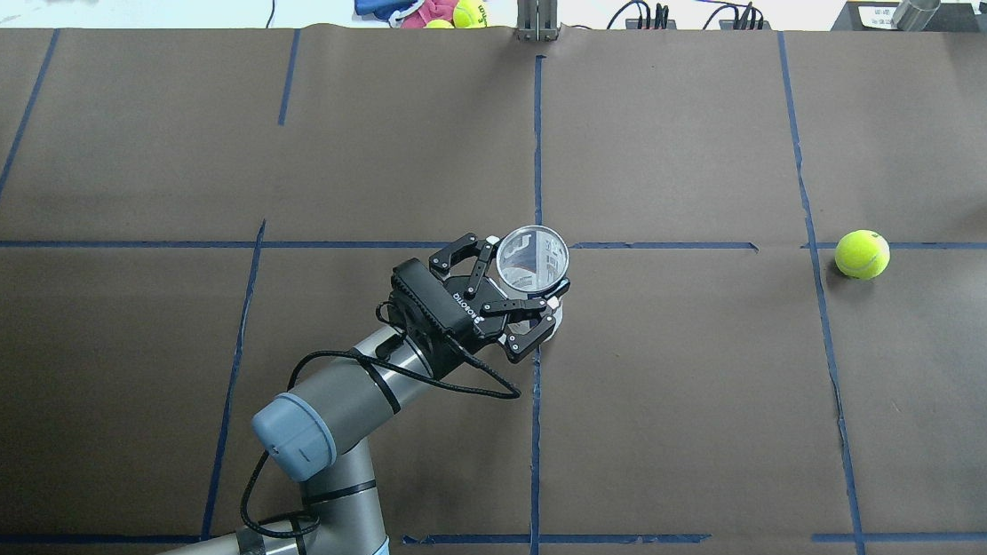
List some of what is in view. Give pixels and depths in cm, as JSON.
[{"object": "aluminium frame post", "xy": [536, 19], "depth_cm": 99.0}, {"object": "pink and blue toy pile", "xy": [400, 14], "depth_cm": 116.4}, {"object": "yellow ball among toys", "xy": [467, 14], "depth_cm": 111.6}]
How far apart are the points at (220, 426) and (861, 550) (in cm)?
81.7
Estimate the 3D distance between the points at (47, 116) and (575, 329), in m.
0.893
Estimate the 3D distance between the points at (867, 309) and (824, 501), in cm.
27.4
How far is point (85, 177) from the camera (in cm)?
93.1
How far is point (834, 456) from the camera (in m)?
0.793
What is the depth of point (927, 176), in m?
0.940
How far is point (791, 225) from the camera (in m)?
0.908
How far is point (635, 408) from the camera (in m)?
0.815
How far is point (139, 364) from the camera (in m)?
0.828
